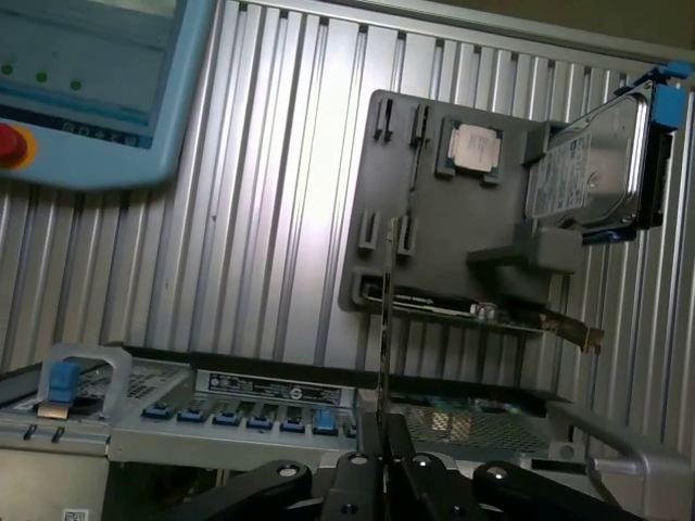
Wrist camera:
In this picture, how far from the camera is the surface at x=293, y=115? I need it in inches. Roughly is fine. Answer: The camera is 16in from the surface at x=293, y=115.
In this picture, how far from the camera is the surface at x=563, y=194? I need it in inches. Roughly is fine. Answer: The camera is 14in from the surface at x=563, y=194.
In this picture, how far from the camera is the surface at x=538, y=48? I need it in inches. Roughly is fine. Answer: The camera is 17in from the surface at x=538, y=48.
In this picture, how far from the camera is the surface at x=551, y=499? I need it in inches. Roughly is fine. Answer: The camera is 4in from the surface at x=551, y=499.
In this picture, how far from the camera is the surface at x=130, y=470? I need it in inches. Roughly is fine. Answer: The camera is 10in from the surface at x=130, y=470.
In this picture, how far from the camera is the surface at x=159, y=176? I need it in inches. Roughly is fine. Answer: The camera is 14in from the surface at x=159, y=176.
